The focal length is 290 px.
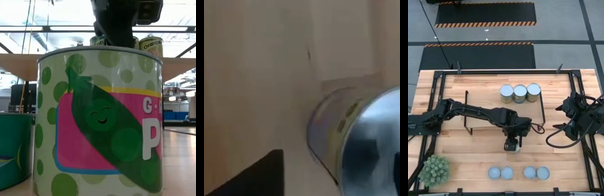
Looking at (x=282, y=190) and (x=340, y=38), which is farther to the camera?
(x=340, y=38)

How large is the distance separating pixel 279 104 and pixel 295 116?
1.4 cm

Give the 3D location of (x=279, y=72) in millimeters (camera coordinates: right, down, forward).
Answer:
(-15, -17, 200)

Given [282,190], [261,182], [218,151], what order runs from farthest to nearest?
[218,151]
[282,190]
[261,182]

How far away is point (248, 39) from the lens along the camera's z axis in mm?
197

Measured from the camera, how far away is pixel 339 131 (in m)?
0.117

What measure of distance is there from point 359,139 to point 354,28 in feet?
0.383

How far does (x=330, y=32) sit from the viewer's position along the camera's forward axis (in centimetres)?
20.4

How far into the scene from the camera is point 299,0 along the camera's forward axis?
0.201 metres

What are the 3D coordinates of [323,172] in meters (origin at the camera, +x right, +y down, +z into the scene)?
(0.016, 0.053, 0.205)

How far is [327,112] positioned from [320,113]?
0.053 feet

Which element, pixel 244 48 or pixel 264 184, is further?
pixel 244 48

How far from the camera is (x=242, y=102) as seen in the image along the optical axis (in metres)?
0.197

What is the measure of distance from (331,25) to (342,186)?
0.127 metres

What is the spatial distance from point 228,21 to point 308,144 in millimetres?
97

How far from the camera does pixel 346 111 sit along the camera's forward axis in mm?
126

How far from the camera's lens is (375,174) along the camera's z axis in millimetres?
111

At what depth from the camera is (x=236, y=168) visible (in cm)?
19.7

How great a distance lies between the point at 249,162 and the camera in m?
0.198

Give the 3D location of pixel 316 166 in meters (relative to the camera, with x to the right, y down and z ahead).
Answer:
(0.010, 0.048, 0.204)

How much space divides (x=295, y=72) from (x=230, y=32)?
5.0 centimetres

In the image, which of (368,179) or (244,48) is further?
(244,48)

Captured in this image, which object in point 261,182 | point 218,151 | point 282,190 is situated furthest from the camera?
point 218,151
